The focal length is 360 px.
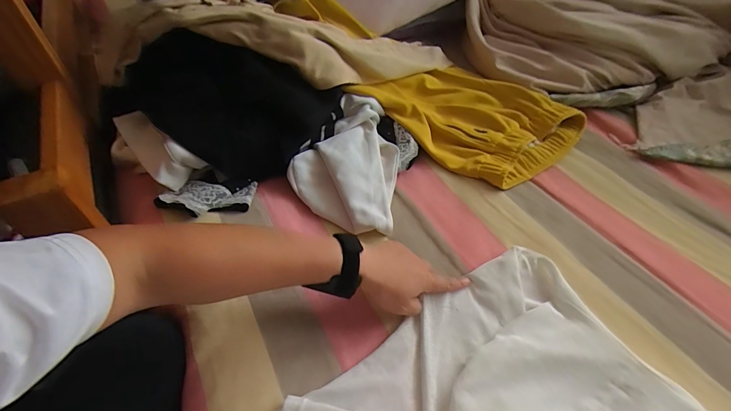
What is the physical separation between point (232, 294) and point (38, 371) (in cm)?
15.6

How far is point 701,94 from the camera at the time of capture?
30.75 inches

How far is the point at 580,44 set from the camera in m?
0.791

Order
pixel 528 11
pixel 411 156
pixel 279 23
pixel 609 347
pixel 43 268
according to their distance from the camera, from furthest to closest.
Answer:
pixel 528 11 > pixel 411 156 > pixel 279 23 > pixel 609 347 > pixel 43 268

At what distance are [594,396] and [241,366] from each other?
0.412m

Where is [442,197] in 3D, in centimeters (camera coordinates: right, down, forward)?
(13.5, -1.4, 63.3)

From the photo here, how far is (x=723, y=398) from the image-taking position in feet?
1.404

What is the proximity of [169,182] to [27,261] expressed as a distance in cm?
36.7

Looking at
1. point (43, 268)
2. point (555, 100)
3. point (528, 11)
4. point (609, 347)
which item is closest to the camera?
point (43, 268)

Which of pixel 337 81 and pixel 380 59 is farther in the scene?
pixel 380 59

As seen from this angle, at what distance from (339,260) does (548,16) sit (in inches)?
31.55

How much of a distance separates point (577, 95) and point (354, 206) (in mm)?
563

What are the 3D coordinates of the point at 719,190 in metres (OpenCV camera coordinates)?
(0.645, -0.028, 0.659)

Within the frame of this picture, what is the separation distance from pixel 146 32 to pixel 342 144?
38.3 cm

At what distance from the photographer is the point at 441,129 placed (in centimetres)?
73.7

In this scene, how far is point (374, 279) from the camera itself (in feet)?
1.375

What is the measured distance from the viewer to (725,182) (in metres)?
0.665

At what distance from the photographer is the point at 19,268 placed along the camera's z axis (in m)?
0.240

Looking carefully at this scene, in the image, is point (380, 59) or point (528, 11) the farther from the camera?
point (528, 11)

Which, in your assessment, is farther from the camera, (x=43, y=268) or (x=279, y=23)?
(x=279, y=23)

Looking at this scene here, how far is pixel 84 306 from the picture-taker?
0.258m

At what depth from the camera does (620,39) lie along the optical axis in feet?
2.558

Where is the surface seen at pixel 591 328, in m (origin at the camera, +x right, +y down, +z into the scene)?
(0.290, 0.158, 0.464)
